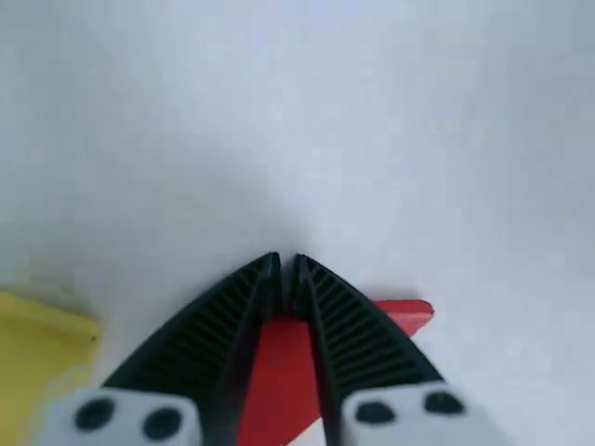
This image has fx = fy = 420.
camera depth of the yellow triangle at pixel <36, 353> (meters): 0.119
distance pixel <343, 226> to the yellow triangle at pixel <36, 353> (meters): 0.096
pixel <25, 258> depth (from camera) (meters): 0.121
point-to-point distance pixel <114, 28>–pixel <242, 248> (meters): 0.069
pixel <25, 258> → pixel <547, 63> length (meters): 0.166
